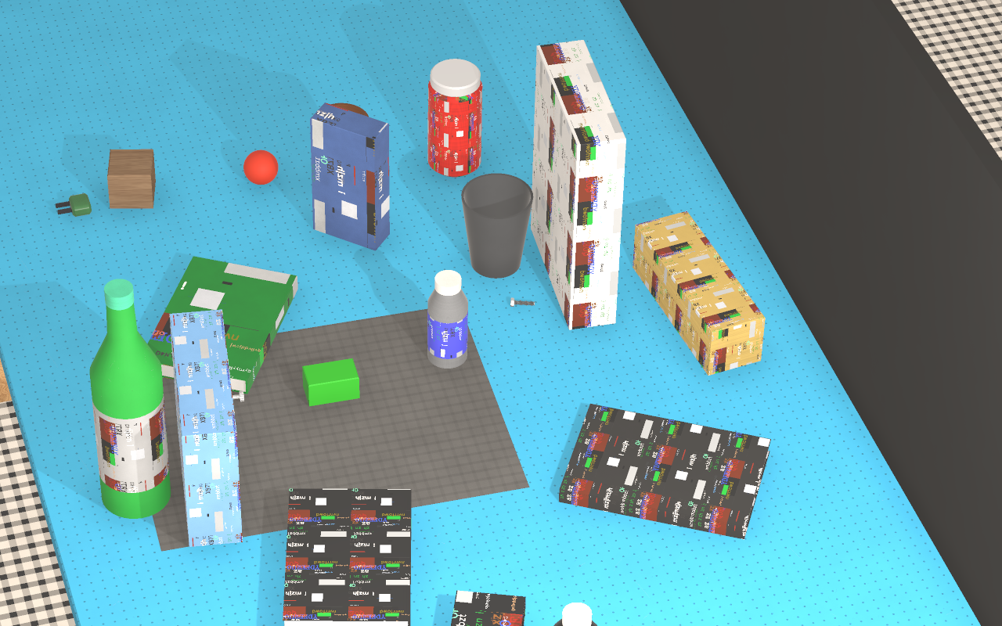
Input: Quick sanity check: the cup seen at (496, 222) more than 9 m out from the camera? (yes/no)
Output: no
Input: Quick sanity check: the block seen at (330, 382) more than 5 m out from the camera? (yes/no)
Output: no
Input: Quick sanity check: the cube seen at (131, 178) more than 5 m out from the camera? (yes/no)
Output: no
